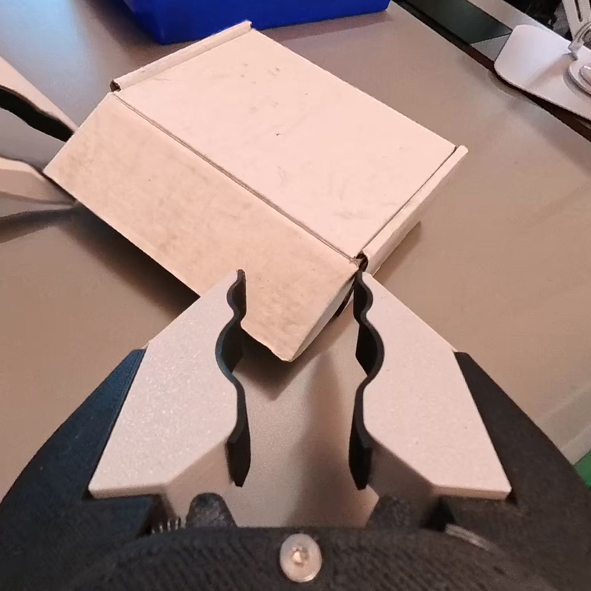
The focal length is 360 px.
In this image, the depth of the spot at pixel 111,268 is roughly 189 millimetres.
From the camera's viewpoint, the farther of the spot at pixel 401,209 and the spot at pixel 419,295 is the spot at pixel 419,295.
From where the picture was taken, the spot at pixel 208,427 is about 72 millimetres away.
